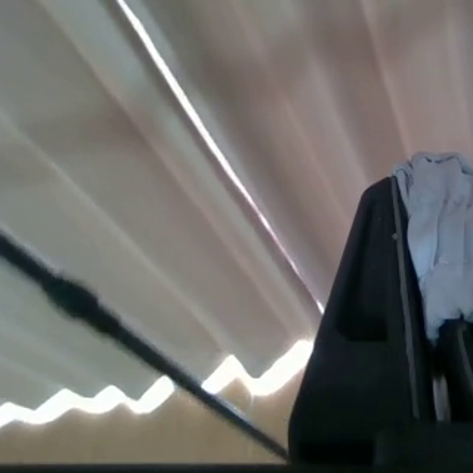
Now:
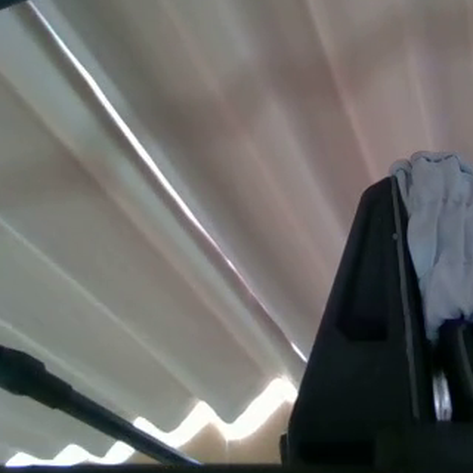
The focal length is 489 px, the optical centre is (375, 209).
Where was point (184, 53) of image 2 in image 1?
[231, 14]
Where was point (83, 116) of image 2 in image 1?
[136, 70]
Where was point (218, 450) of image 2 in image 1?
[243, 404]
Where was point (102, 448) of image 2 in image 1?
[140, 390]
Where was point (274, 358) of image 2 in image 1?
[300, 318]
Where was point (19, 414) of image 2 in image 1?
[64, 355]
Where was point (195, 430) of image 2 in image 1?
[224, 384]
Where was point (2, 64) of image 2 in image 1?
[63, 18]
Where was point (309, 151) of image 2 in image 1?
[346, 115]
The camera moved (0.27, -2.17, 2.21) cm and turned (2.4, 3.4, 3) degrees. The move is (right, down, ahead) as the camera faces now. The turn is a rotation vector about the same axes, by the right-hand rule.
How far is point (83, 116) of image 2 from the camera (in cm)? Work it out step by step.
Same point in image 1: (136, 70)
Lens distortion: small
Corrected for the turn = (136, 70) rotated by (-2.4, -3.4, -3) degrees = (95, 102)
Shift in y = 102 - 116 = -14 px
Pixels from centre = 102 - 209 = -107 px
Depth = (focal length * move down - pixels from centre * move ahead) / shift = (489 * (-2.17) - (-107) * 2.21) / (-14) = (-1061.13 - (-236.47)) / (-14) = -824.66 / (-14) = 58.9 cm
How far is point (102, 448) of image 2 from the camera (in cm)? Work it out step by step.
Same point in image 1: (140, 390)
Lens distortion: too large to triangulate
Depth by eye: about 129.9 cm
